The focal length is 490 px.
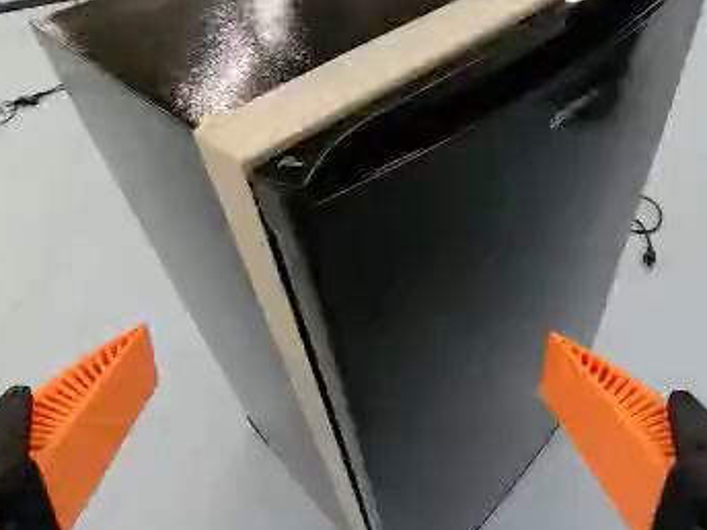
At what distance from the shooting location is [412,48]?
0.288m

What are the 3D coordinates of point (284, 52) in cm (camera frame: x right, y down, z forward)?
(-4.5, -13.8, 31.0)

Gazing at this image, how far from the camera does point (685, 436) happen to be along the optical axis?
122 millimetres

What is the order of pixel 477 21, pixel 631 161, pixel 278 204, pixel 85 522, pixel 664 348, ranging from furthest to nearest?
pixel 664 348
pixel 85 522
pixel 631 161
pixel 477 21
pixel 278 204

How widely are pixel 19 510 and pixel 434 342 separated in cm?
30.1

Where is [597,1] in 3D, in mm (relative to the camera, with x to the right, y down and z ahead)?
(171, -185, 330)

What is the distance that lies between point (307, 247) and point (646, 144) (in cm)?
43.6

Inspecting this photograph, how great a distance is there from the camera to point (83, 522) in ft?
2.794

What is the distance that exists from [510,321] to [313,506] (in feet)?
1.722

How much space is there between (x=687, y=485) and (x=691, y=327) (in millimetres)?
1120

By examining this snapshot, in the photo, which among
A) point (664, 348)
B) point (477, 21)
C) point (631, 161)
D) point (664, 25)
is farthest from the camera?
point (664, 348)

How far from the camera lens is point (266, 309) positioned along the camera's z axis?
35.1 centimetres

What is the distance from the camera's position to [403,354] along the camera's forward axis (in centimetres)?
35.6

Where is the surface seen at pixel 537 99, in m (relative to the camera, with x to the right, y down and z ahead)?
(0.116, -0.105, 0.304)

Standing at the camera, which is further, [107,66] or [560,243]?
[560,243]

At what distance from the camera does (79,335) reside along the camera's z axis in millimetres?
1195

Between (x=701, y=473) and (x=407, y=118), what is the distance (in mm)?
195

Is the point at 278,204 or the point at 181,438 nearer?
the point at 278,204

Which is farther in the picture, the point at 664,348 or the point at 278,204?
the point at 664,348

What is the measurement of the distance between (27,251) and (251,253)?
149.3cm

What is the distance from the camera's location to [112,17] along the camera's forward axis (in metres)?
0.410

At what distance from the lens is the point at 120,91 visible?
12.52 inches

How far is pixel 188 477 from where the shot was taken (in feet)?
2.896
